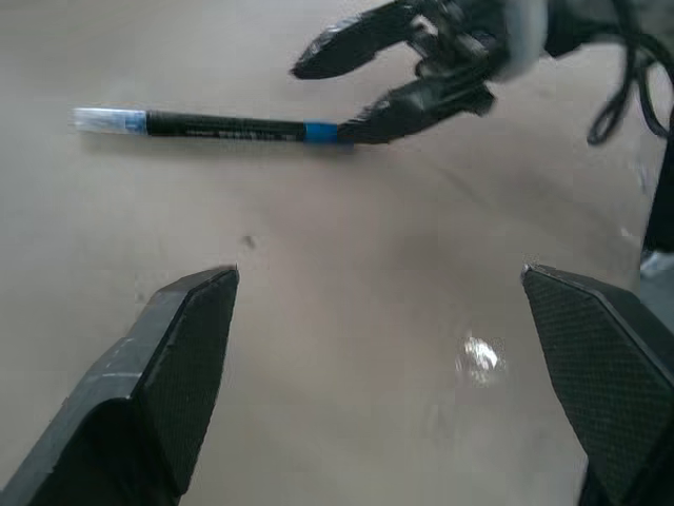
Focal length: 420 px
Pixel 409,90 sits 20.2 centimetres from the camera.
A straight line from pixel 395,409 to pixel 197,233 would be 11.7 centimetres long.
Measured in 3D, the distance from pixel 475,200 to pixel 458,53 is 8.3 centimetres.
The range from the camera to pixel 100,160 is 19.8 centimetres.
